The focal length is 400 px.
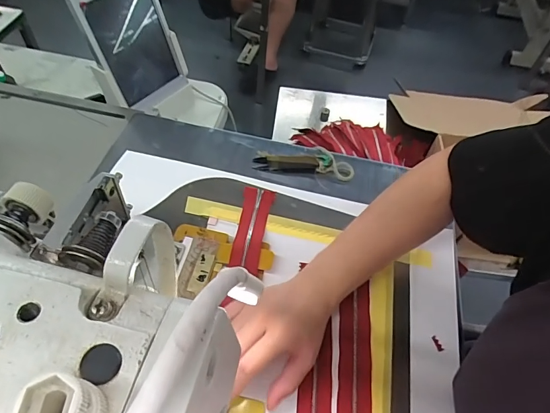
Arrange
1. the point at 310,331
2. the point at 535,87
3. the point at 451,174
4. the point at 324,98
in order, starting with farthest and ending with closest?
the point at 535,87 → the point at 324,98 → the point at 451,174 → the point at 310,331

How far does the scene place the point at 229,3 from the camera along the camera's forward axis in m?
2.283

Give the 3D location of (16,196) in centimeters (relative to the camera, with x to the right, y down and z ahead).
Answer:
(-11.8, -0.5, 17.5)

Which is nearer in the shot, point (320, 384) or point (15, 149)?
point (320, 384)

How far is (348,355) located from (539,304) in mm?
175

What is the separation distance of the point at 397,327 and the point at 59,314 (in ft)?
1.288

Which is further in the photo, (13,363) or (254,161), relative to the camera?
(254,161)

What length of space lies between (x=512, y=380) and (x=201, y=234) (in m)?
0.316

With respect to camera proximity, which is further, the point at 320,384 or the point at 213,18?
the point at 213,18

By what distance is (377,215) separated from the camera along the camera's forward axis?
0.414 meters

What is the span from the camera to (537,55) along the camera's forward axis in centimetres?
200.2

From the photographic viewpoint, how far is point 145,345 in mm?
130

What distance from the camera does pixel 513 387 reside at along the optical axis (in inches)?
10.96

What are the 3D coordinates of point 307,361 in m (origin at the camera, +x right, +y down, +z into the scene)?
(0.029, 0.137, 0.354)

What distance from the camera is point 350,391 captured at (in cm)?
37.5

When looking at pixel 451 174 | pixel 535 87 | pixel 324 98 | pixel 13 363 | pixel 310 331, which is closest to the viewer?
pixel 13 363

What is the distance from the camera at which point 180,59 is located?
746 millimetres

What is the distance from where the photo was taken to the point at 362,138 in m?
0.871

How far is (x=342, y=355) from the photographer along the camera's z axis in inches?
15.38

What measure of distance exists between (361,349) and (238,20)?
2.408 metres

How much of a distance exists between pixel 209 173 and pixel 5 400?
1.356 ft

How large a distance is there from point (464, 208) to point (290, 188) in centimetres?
20.3

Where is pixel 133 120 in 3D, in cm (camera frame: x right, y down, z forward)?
(-20.8, -12.6, 57.5)
